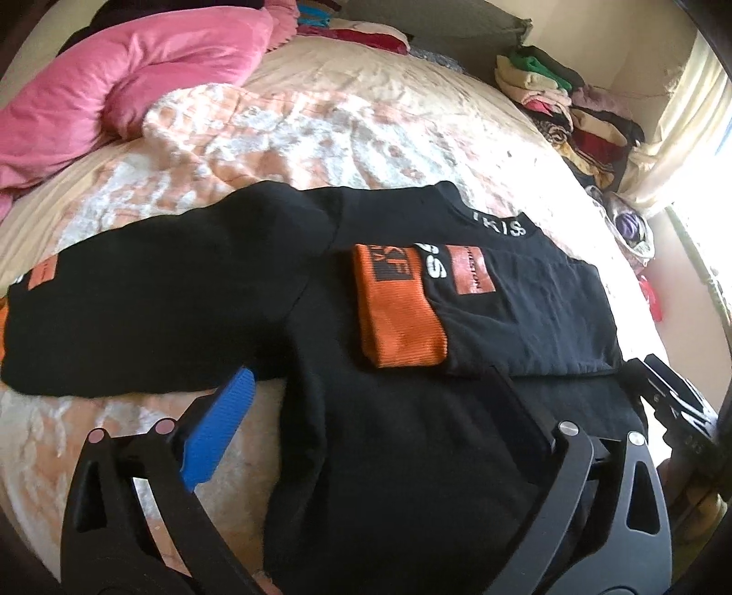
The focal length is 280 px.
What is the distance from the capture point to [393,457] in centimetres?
13.4

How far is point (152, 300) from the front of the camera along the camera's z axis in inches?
5.58

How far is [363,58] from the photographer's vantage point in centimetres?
76.3

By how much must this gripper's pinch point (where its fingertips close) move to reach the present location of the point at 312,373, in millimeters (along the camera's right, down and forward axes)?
(-27, 6, 8)

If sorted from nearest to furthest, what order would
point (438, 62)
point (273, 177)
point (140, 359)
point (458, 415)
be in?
point (140, 359)
point (458, 415)
point (273, 177)
point (438, 62)

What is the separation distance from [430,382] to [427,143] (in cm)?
37.2

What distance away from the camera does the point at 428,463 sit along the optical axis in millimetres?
137

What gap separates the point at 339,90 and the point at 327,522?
642 millimetres

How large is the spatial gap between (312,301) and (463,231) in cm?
16.6

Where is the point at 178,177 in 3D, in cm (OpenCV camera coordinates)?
(-17.7, -10.9, 20.8)

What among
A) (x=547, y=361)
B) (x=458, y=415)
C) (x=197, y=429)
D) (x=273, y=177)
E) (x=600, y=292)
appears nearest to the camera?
(x=197, y=429)

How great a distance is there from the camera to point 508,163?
48.5 centimetres

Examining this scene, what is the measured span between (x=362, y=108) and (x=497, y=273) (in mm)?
370

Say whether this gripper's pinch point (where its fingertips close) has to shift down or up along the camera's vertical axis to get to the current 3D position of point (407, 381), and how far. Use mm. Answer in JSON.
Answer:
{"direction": "down", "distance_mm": 20}

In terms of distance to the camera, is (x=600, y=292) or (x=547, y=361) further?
(x=600, y=292)

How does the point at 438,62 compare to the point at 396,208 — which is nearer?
the point at 396,208

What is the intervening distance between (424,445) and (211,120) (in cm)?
43.1

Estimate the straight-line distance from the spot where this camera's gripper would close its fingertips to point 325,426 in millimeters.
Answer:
39

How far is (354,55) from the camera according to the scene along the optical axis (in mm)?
766

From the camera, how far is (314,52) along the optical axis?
2.258 ft

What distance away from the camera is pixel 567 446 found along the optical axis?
0.053 m

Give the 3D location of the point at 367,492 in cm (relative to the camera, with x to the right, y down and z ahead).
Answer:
(0.1, 10.0, 11.6)

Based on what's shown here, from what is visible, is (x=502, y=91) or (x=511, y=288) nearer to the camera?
(x=511, y=288)

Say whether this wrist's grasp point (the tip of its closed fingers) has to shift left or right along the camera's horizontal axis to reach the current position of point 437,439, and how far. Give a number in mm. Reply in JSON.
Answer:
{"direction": "right", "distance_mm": 44}

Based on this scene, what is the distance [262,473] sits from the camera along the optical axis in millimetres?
121

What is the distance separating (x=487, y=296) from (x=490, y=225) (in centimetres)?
10.5

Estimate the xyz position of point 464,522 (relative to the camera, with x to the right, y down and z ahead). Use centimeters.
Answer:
(5.7, 13.2, 11.4)
